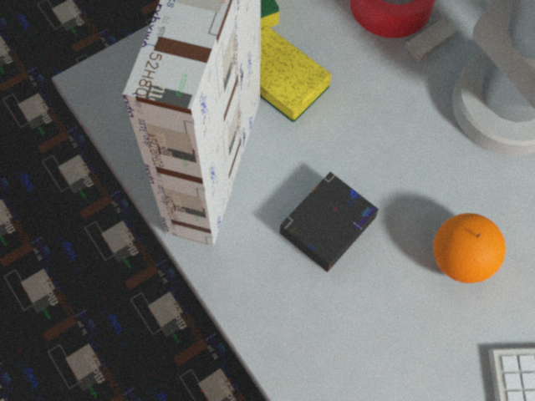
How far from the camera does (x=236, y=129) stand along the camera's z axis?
85.2cm

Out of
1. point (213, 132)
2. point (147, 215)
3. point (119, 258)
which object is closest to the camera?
point (213, 132)

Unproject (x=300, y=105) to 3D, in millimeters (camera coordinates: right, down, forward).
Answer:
(40, -116, 942)

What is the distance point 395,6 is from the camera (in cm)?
97.8

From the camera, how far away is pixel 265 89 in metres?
0.951

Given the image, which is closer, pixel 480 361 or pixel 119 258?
pixel 480 361

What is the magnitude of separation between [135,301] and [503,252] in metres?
0.923

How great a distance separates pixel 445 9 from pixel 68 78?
0.505 m

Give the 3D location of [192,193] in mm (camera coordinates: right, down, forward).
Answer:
(-74, -7, 765)

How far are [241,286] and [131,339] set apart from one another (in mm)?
735

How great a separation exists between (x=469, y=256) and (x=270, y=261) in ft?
0.734

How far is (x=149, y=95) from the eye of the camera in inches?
24.01

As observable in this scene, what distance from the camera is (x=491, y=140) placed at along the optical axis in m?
0.929

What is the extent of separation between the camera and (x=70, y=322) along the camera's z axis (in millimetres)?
1565

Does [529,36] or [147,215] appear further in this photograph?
[147,215]

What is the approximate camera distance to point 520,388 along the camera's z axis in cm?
82.5

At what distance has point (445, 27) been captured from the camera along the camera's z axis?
3.301 feet

